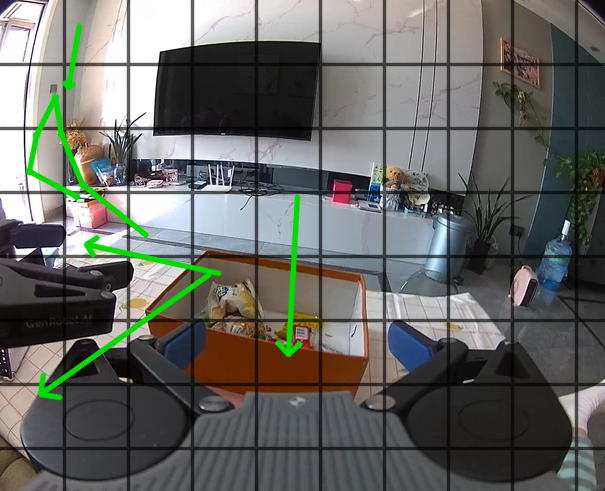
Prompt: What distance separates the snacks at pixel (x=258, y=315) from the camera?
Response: 0.46 metres.

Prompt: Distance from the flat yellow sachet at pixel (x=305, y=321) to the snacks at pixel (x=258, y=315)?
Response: 0.09 metres.

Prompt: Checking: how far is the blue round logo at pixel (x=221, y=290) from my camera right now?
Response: 0.46 metres.

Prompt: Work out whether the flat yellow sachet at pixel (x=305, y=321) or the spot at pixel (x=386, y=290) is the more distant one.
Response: The spot at pixel (x=386, y=290).

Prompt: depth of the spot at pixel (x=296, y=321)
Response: 0.51 metres.

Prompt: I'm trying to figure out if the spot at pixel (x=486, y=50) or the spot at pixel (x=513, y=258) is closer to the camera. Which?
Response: The spot at pixel (x=486, y=50).

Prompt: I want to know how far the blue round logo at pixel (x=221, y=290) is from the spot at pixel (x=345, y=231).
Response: 1.43 metres.

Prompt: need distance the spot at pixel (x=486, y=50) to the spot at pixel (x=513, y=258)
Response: 1.76 metres.

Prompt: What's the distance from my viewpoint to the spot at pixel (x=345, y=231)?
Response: 1.81 metres.

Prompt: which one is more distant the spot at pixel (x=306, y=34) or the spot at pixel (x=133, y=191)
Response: The spot at pixel (x=133, y=191).

